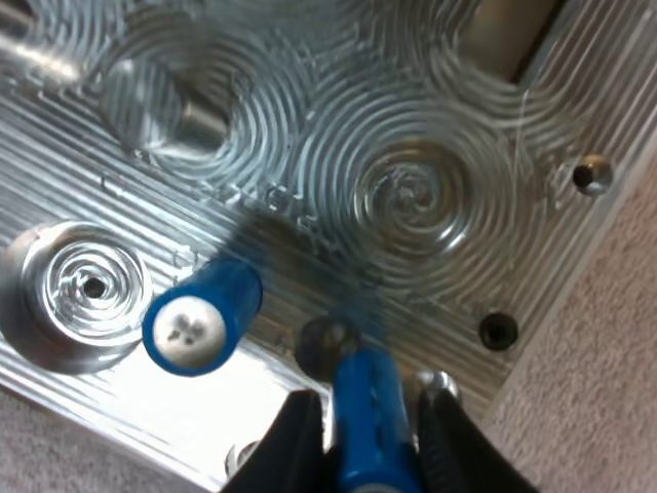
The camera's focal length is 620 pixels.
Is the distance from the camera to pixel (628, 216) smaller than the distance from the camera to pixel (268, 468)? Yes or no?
no
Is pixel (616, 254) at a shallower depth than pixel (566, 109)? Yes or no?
no
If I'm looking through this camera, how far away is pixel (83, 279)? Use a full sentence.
In camera coordinates, pixel (83, 279) has a depth of 16.8 cm.
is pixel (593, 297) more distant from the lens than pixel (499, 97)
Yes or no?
yes
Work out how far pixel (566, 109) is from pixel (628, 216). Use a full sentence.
The Euclidean distance from pixel (566, 109) to pixel (628, 216) measures 7.7 cm.
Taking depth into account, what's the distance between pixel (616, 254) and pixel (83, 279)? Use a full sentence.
The actual distance between pixel (616, 254) and pixel (83, 279) is close to 17.7 cm.
